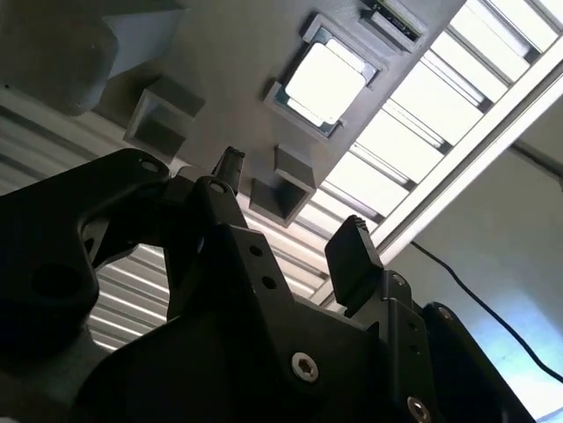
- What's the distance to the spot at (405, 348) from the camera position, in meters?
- Close to 0.082 m.
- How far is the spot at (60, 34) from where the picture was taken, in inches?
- That's 3.9 in.
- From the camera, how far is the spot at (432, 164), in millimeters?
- The spot at (432, 164) sits about 280 mm away.
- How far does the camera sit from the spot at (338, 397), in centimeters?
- About 6.8 cm.
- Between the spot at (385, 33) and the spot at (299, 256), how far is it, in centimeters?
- Straight line: 19.6 cm.
